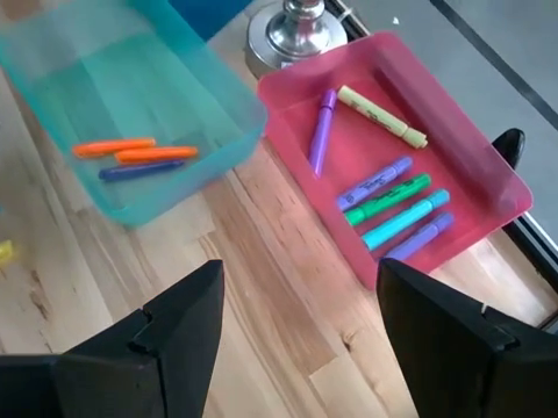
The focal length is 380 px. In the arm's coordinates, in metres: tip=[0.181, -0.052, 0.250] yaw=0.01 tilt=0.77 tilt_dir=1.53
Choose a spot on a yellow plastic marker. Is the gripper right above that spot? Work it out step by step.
Yellow plastic marker: at (0, 254)
Where the gripper would land: (266, 340)
Error right in the image ≈ -0.257 m
Error up in the image ≈ 0.075 m
Image right, in the arm's axes = (cos(yaw), sin(yaw)) = (cos(0.01), sin(0.01)) = (1.000, 0.010)
Image up, in the arm's axes = (-sin(yaw), cos(yaw)) = (-0.010, 1.000)
Move = error right * image right + error up * image up = -0.257 * (1.000, 0.010) + 0.075 * (-0.010, 1.000) = (-0.258, 0.072) m
Goal = tip + move = (0.181, -0.052) + (-0.258, 0.072) = (-0.077, 0.020) m
Length of the move = sqrt((-0.258)^2 + 0.072^2) = 0.268 m
Lined up (within 0.02 m)? 0.268 >= 0.02, so no
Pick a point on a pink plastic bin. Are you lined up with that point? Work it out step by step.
Pink plastic bin: at (374, 64)
Where the gripper would land: (266, 340)
Error right in the image ≈ 0.132 m
Error up in the image ≈ 0.324 m
Image right, in the arm's axes = (cos(yaw), sin(yaw)) = (cos(0.01), sin(0.01)) = (1.000, 0.010)
Image up, in the arm's axes = (-sin(yaw), cos(yaw)) = (-0.010, 1.000)
Move = error right * image right + error up * image up = 0.132 * (1.000, 0.010) + 0.324 * (-0.010, 1.000) = (0.129, 0.325) m
Goal = tip + move = (0.181, -0.052) + (0.129, 0.325) = (0.310, 0.273) m
Length of the move = sqrt(0.129^2 + 0.325^2) = 0.350 m
Lined up (within 0.02 m)? 0.350 >= 0.02, so no
